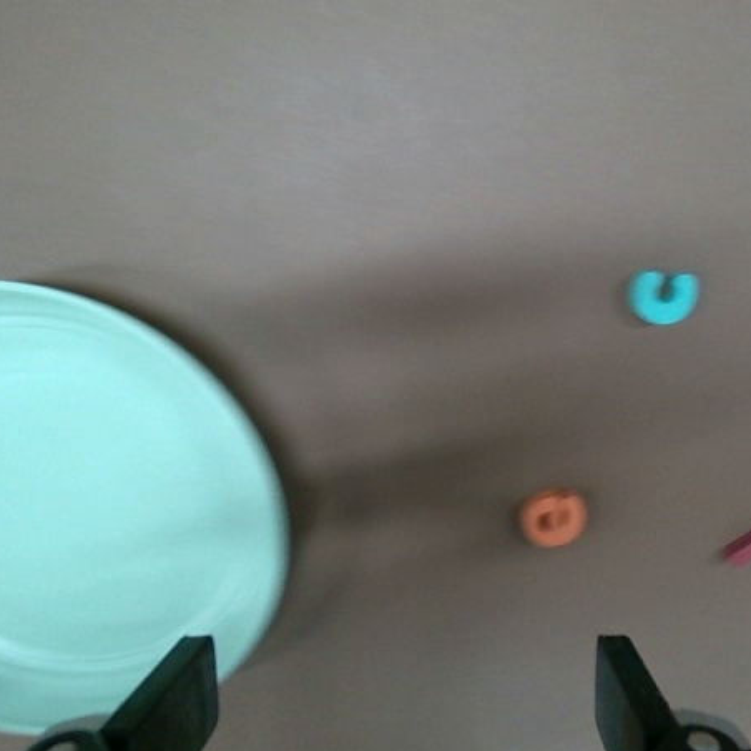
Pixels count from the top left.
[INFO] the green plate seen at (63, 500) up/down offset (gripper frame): up: 0.013 meters
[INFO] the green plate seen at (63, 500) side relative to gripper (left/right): left
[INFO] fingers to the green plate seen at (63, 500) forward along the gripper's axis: 0.106 meters
